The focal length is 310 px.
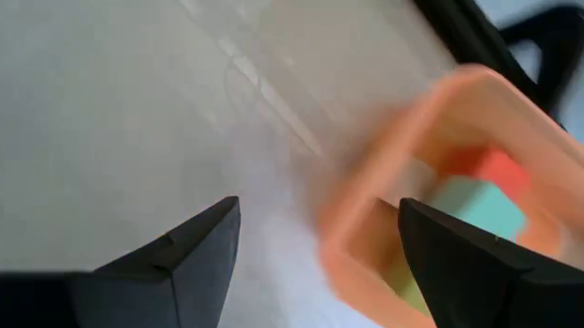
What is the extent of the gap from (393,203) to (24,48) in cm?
25.7

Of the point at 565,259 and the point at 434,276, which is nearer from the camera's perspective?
the point at 434,276

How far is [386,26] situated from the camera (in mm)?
212

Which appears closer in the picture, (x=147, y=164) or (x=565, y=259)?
(x=147, y=164)

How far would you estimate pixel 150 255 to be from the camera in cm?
6.3

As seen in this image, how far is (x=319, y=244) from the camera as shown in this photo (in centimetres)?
21.4

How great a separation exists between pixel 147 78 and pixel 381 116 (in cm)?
15.8

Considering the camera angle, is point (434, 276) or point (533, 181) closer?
point (434, 276)

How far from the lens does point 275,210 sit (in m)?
0.209

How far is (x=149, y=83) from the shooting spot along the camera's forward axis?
0.629ft

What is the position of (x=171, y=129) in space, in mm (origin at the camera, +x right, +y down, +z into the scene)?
(-78, -23, 196)

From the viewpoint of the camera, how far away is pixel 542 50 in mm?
204

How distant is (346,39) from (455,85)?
90mm

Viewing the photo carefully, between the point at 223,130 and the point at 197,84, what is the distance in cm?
3.4

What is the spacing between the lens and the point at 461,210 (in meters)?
0.182

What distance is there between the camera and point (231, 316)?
208 mm

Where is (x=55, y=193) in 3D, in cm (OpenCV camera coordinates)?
(-14.8, 1.8, 18.7)

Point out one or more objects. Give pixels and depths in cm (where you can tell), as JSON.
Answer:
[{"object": "blurred orange plastic tray", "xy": [365, 210]}, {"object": "teal block", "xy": [478, 206], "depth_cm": 18.1}, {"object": "red block", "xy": [497, 168], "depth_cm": 18.9}]
